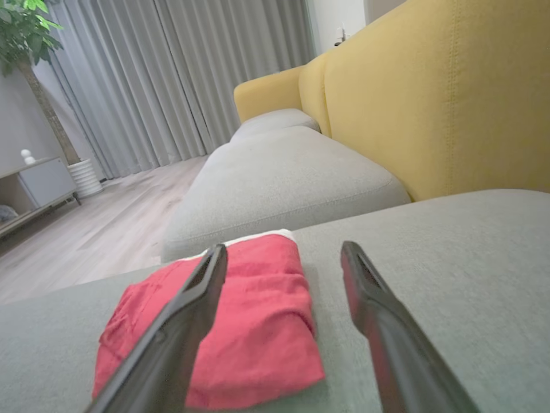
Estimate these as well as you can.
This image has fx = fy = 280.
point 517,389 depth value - 0.15 m
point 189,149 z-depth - 3.62 m
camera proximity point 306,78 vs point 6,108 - Point 306,78
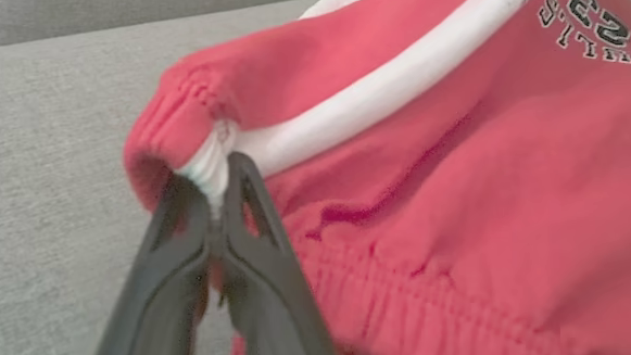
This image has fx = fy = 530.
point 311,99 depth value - 0.14 m
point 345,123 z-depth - 0.14 m
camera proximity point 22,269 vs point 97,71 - Point 22,269
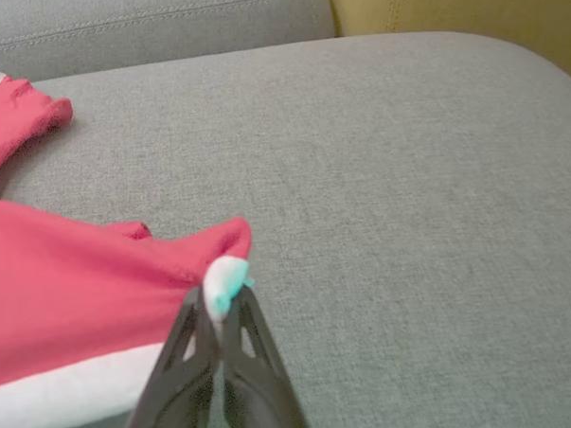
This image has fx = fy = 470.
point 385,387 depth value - 0.19 m
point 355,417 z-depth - 0.18 m
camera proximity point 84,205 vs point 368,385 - Point 368,385
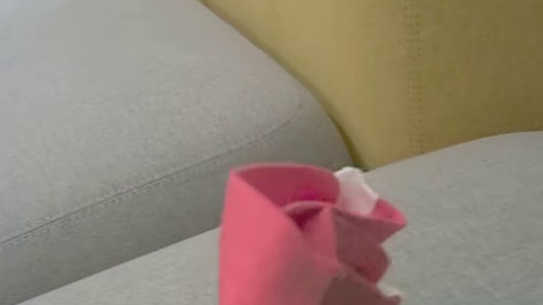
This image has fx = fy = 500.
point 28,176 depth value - 0.45 m
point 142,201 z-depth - 0.44 m
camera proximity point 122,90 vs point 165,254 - Point 165,254
